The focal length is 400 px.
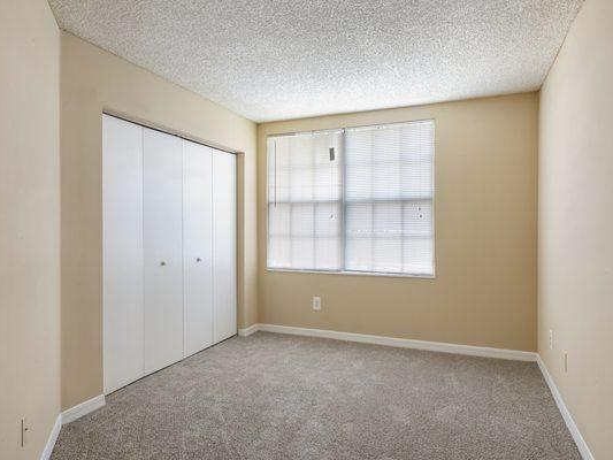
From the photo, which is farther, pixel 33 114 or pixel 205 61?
pixel 205 61

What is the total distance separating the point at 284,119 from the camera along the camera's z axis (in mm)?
4636

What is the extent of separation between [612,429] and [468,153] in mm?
2706

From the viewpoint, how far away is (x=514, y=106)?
3783 mm

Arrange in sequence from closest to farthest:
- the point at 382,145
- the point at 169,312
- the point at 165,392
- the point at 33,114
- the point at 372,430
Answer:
the point at 33,114 < the point at 372,430 < the point at 165,392 < the point at 169,312 < the point at 382,145

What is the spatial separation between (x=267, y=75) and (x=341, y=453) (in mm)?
2749

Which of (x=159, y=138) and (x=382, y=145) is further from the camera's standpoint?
(x=382, y=145)

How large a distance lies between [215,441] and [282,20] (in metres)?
2.52

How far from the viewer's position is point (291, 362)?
3.67 metres

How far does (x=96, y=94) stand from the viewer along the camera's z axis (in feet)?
8.93

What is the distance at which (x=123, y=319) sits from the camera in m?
3.04

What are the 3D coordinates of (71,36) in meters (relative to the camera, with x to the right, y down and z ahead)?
(-1.51, -1.25, 2.56)

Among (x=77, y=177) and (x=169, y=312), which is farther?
(x=169, y=312)

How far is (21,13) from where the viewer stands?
6.02 feet

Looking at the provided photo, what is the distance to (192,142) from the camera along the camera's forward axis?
382cm

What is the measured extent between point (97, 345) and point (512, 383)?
123 inches

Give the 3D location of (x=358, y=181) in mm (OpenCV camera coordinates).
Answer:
(566, -537, 4422)

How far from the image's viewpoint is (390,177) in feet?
14.0

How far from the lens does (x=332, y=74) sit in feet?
10.7

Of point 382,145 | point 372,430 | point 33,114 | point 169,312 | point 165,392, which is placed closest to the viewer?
point 33,114

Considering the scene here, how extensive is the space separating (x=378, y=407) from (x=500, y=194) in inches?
91.1

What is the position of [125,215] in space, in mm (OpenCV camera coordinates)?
(-1390, -111, 3056)

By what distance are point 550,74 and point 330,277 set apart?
274 cm
